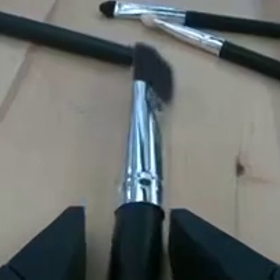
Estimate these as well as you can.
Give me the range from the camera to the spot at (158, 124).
Looks like 0.146 metres.
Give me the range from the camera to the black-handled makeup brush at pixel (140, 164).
Looks like 0.126 metres.
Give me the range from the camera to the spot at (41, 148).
Looks like 0.135 metres.
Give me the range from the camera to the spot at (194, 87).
Looks like 0.167 metres.
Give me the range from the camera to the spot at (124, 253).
Looks like 0.104 metres.
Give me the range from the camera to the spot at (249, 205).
Looks like 0.130 metres.
